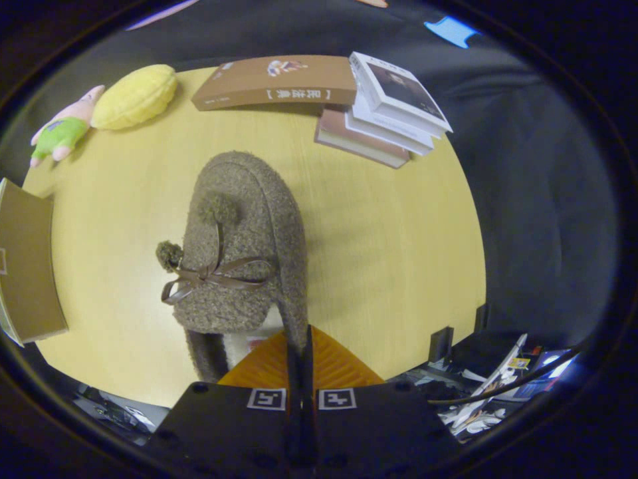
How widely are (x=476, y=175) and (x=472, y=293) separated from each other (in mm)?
360

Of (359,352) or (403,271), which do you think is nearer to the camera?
(359,352)

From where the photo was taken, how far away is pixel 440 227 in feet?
1.29

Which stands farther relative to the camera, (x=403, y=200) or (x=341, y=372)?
(x=403, y=200)

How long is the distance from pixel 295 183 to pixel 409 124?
0.24 m

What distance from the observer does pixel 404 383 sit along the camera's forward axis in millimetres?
64

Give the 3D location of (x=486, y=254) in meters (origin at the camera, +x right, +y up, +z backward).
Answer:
(0.444, -0.038, -0.448)

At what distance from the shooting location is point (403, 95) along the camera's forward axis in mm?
281

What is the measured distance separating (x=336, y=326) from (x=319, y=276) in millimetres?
88

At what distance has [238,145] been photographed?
0.956 feet

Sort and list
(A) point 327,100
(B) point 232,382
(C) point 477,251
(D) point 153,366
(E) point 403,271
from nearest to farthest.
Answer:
(B) point 232,382, (D) point 153,366, (A) point 327,100, (E) point 403,271, (C) point 477,251

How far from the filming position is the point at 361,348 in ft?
0.95

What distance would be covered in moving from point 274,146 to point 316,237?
0.582 feet

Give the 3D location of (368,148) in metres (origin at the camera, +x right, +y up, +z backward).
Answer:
(0.084, 0.175, -0.328)

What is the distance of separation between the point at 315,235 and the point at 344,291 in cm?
10.0

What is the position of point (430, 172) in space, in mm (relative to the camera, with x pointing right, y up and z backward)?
(246, 168, -412)

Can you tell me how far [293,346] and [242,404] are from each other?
0.187ft

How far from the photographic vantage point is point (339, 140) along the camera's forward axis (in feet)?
1.05

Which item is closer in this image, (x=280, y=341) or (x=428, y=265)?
(x=280, y=341)

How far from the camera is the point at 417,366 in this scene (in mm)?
319

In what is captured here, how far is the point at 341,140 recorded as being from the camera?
0.32 meters

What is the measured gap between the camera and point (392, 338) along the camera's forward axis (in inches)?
12.28

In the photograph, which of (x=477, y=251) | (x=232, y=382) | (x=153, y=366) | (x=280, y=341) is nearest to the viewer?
(x=232, y=382)
